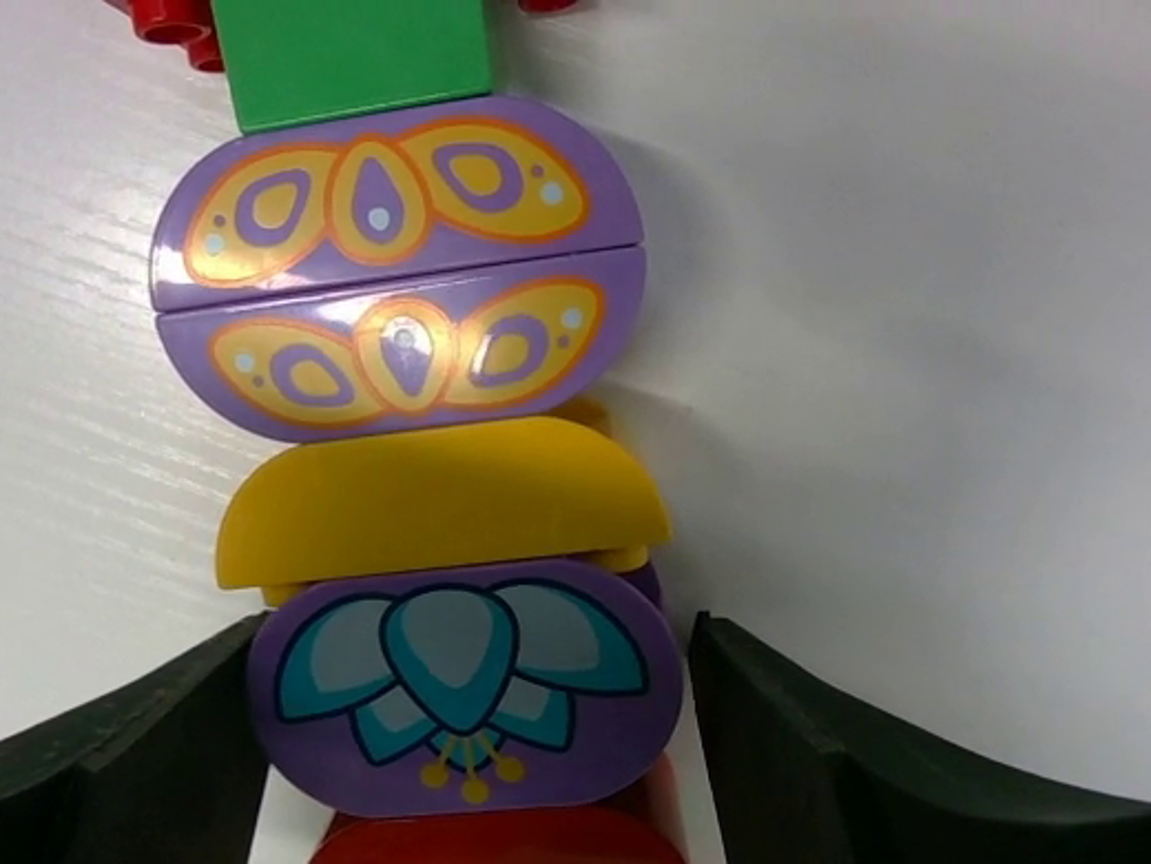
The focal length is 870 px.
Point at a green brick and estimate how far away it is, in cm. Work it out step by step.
Location: (308, 60)
Edges: (226, 66), (490, 66)
Span in the image = 490 − 226 = 264 px
Real span ≈ 3.2 cm
Depth = focal length × real span / span in the image = 870 × 3.2 / 264 = 10.5 cm
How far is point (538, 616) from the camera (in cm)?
11.5
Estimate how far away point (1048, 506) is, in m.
0.14
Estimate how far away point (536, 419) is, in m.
0.11
